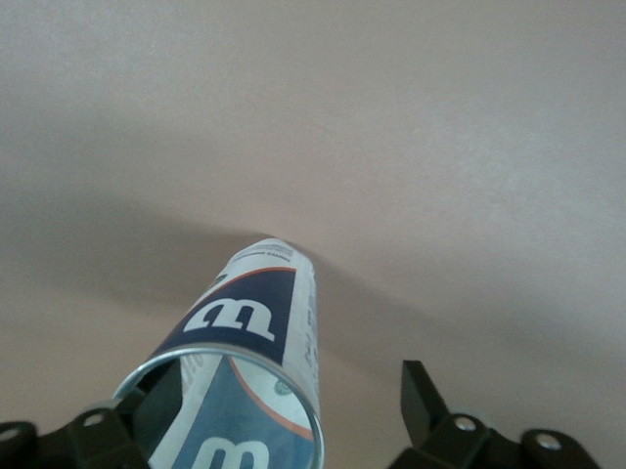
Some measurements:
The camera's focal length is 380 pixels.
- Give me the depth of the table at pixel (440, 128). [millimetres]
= 311
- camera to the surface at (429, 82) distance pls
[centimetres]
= 30.3
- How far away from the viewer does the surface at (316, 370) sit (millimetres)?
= 155
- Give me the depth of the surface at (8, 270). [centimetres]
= 32.3
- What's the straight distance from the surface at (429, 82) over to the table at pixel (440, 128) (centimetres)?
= 3.7
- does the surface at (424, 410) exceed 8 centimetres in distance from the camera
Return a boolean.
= true
